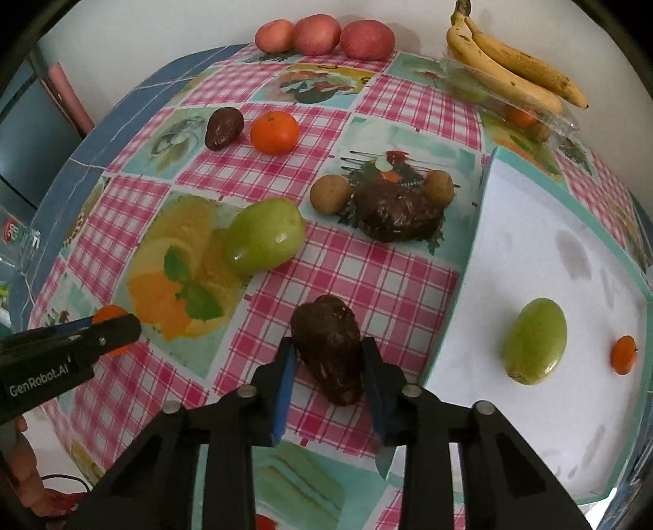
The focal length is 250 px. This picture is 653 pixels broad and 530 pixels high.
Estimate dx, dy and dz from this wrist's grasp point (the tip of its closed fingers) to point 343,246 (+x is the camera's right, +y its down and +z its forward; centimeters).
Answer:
(1.0, -5.7, 2.3)

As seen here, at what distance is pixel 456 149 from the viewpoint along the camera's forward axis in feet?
0.567

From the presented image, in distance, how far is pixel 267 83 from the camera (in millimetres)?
225

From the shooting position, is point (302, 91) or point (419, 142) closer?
point (419, 142)

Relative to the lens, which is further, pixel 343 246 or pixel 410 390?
pixel 343 246

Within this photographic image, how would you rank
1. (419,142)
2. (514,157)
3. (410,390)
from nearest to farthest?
(410,390) → (514,157) → (419,142)

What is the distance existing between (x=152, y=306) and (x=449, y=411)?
0.602 ft

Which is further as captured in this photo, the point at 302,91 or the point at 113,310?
the point at 302,91

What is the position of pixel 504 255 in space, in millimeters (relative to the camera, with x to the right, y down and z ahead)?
(123, -17, 139)

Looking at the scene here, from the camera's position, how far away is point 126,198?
0.185 m

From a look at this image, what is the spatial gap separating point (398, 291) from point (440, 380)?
57 mm

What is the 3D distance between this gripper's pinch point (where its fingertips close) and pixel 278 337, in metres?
0.029

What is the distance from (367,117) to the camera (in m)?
0.189

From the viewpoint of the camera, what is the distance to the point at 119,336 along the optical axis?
0.367 feet

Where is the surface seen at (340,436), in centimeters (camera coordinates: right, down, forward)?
(0.8, 8.4, 11.6)

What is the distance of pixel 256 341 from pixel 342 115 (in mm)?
200

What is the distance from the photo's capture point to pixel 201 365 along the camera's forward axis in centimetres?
13.2

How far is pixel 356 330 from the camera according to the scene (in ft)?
0.374

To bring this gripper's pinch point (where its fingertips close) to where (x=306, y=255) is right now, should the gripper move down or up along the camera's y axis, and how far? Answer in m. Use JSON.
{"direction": "up", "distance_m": 0.052}

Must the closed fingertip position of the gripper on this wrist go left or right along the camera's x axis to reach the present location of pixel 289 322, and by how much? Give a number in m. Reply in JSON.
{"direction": "left", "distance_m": 0.021}

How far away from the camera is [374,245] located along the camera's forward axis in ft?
0.495

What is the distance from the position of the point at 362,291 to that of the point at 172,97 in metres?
0.402

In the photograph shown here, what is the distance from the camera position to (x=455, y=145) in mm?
174

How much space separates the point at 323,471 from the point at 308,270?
11.9cm

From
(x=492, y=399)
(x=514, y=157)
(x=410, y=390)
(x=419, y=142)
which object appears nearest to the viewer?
(x=410, y=390)

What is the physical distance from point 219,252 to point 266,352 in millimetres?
73

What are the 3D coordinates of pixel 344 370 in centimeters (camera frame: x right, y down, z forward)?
(0.9, 4.1, 10.9)
